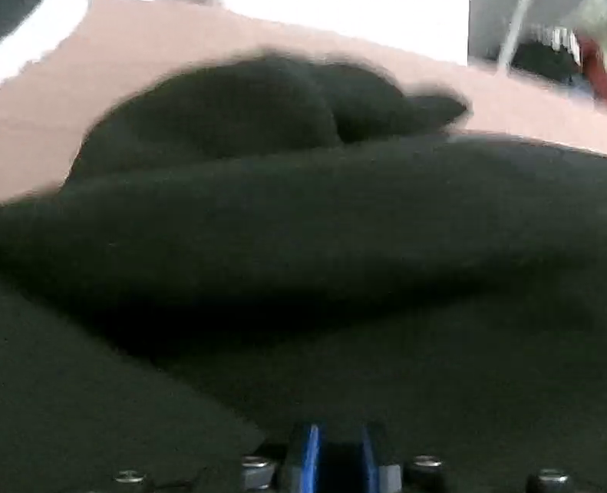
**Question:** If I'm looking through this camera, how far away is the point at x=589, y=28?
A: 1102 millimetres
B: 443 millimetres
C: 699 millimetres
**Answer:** A: 1102 millimetres

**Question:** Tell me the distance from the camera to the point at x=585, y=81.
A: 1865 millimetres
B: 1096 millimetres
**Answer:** B: 1096 millimetres

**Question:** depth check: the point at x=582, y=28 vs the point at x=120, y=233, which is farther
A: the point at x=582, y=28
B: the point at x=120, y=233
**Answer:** A: the point at x=582, y=28

